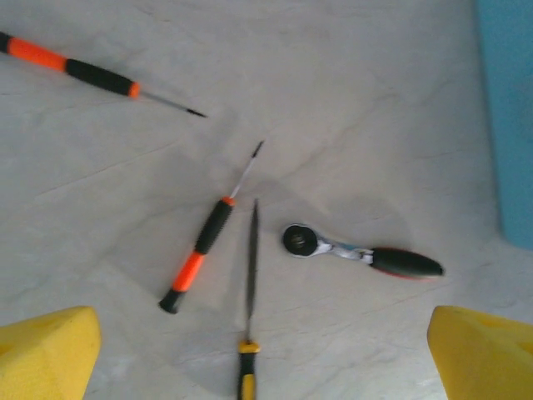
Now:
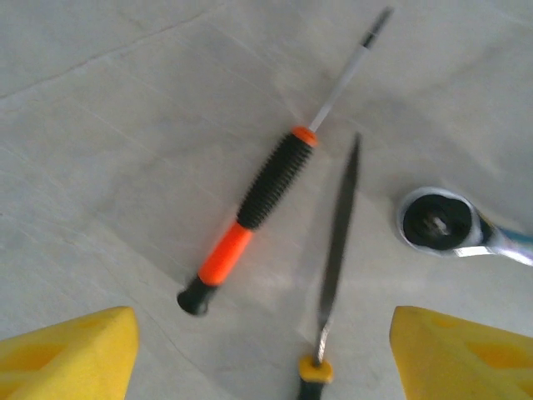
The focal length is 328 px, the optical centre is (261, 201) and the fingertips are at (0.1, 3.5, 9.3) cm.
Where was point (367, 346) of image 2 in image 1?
[279, 329]
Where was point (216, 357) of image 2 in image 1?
[182, 350]
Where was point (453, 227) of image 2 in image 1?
[307, 241]
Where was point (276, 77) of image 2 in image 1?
[211, 172]
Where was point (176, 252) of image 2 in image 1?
[156, 277]
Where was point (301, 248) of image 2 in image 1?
[231, 266]
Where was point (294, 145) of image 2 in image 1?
[223, 206]
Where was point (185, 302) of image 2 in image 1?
[164, 304]
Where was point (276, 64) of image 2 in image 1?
[211, 166]
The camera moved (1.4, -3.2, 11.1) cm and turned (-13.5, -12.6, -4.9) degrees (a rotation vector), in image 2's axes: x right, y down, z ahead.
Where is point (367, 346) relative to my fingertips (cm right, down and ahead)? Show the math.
In image 1: (279, 329)
Lens distortion: small
With the camera's turn undone = (279, 329) rotated by (13.5, 12.6, 4.9) degrees = (343, 253)
Parallax in y = 253 − 346 = -93 px
Pixels from centre = 253 − 201 = 52 px
Depth = (focal length × move down − pixels from centre × move ahead) / parallax = (328 × (-3.2) − 52 × 11.1) / (-93) = (-1049.6 − 577.2) / (-93) = -1626.8 / (-93) = 17.5 cm
Right of the camera = (x − centre x) × depth / focal length = (367 − 261) × 17.5 / 328 = 5.7 cm
Down from the camera = (y − centre y) × depth / focal length = (346 − 201) × 17.5 / 328 = 7.7 cm
Offset = (right, down, depth) − fingertips = (5.7, 7.7, 17.5) − (0.1, 3.5, 9.3) = (5.6, 4.2, 8.2) cm
Between the fingers? no
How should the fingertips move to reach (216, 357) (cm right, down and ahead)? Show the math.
In image 1: (182, 350)
Lens distortion: small
With the camera's turn undone = (182, 350) rotated by (13.5, 12.6, 4.9) degrees = (251, 258)
Parallax in y = 258 − 357 = -99 px
Pixels from centre = 258 − 201 = 57 px
Depth = (focal length × move down − pixels from centre × move ahead) / parallax = (328 × (-3.2) − 57 × 11.1) / (-99) = (-1049.6 − 632.7) / (-99) = -1682.3 / (-99) = 17.0 cm
Right of the camera = (x − centre x) × depth / focal length = (216 − 261) × 17.0 / 328 = -2.3 cm
Down from the camera = (y − centre y) × depth / focal length = (357 − 201) × 17.0 / 328 = 8.1 cm
Offset = (right, down, depth) − fingertips = (-2.3, 8.1, 17.0) − (0.1, 3.5, 9.3) = (-2.4, 4.6, 7.7) cm
Between the fingers? no
